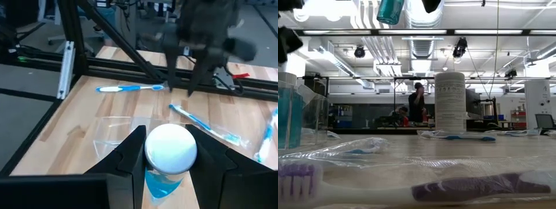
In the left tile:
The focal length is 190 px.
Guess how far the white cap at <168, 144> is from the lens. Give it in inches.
3.2
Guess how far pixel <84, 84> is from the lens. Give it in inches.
21.4
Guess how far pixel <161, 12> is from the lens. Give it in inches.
103.5
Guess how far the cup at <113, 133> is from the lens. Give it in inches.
16.7
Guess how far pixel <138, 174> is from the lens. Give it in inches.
2.9
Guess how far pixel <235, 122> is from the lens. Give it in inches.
17.6
